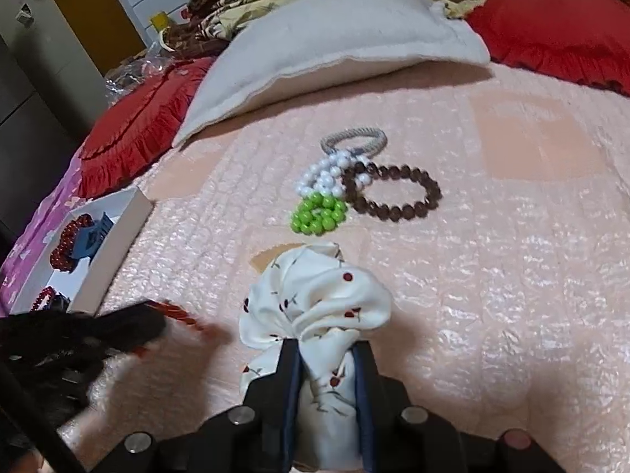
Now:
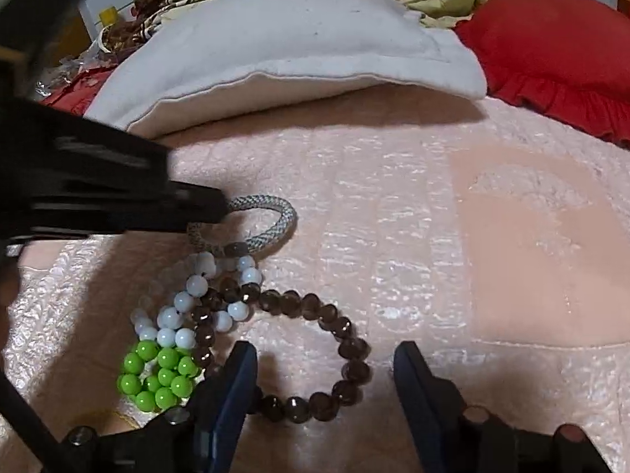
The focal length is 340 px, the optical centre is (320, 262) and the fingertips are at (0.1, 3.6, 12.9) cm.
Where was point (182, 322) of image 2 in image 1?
[334, 183]
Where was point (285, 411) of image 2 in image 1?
[401, 212]
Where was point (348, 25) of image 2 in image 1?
[398, 23]
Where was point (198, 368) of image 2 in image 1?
[347, 204]
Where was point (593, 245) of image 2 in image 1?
[558, 136]
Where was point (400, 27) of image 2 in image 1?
[431, 23]
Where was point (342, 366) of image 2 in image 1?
[426, 194]
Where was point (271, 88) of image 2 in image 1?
[355, 67]
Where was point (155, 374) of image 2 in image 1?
[321, 210]
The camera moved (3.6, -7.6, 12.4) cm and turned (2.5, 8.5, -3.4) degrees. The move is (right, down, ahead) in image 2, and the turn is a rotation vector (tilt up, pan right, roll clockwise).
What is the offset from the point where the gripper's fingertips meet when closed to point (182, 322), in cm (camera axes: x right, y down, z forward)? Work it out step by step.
Same point in image 1: (334, 183)
Lens distortion: small
With the camera's turn undone = (334, 183) rotated by (-2.5, -8.5, 3.4) degrees = (288, 198)
Disparity in y = 198 − 322 = -124 px
Pixels from centre = 198 − 262 = -64 px
Depth = (focal length × move down − pixels from centre × move ahead) ÷ disparity = (340 × (-7.6) − (-64) × 12.4) ÷ (-124) = (-2584 − (-793.6)) ÷ (-124) = -1790.4 ÷ (-124) = 14.4 cm
Right of the camera ≈ -6.3 cm
Down from the camera ≈ 2.7 cm
Offset = (right, down, depth) − fingertips = (-6.3, 2.7, 14.4) − (0.1, 3.6, 12.9) = (-6.4, -0.9, 1.5) cm
Is that point where the fingertips would close? no
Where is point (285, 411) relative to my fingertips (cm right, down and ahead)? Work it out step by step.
Same point in image 1: (401, 212)
Lens distortion: small
With the camera's turn undone = (401, 212) rotated by (-2.5, -8.5, 3.4) degrees = (351, 231)
Disparity in y = 231 − 411 = -180 px
Pixels from centre = 231 − 262 = -31 px
Depth = (focal length × move down − pixels from centre × move ahead) ÷ disparity = (340 × (-7.6) − (-31) × 12.4) ÷ (-180) = (-2584 − (-384.4)) ÷ (-180) = -2199.6 ÷ (-180) = 12.2 cm
Right of the camera ≈ -1.4 cm
Down from the camera ≈ 5.7 cm
Offset = (right, down, depth) − fingertips = (-1.4, 5.7, 12.2) − (0.1, 3.6, 12.9) = (-1.5, 2.1, -0.7) cm
Is that point where the fingertips would close? no
